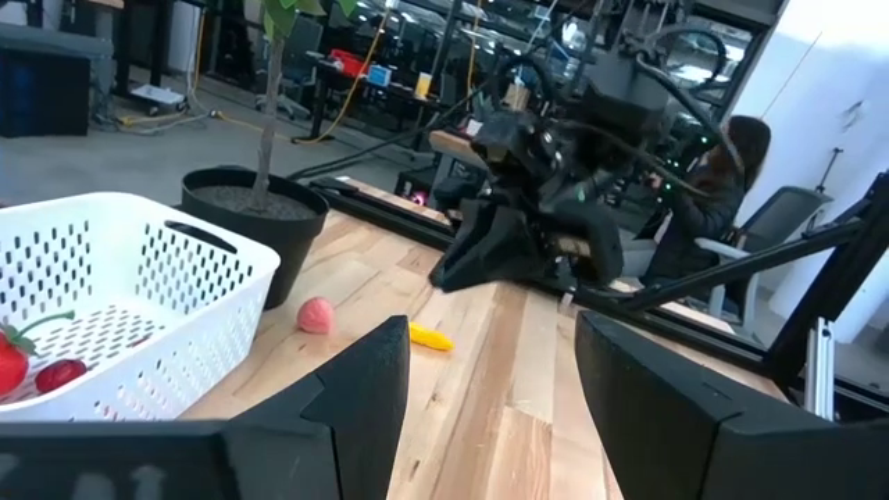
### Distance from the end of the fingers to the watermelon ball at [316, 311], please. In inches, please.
Distance is 12.5 inches.

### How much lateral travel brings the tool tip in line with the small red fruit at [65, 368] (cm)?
It comes to 23.5 centimetres to the left.

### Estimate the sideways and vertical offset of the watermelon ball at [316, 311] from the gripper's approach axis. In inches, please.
It's 5.1 inches to the left and 5.1 inches down in the gripper's frame.

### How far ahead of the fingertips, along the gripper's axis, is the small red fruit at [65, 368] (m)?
Around 0.124 metres to go.

